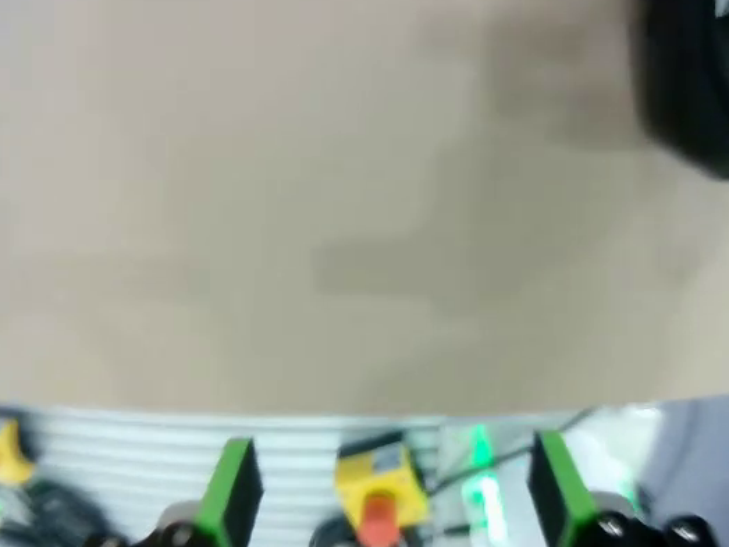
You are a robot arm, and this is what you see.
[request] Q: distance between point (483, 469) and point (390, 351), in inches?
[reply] Roughly 9.8 in.
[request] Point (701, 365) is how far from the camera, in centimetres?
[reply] Roughly 29.7 cm.
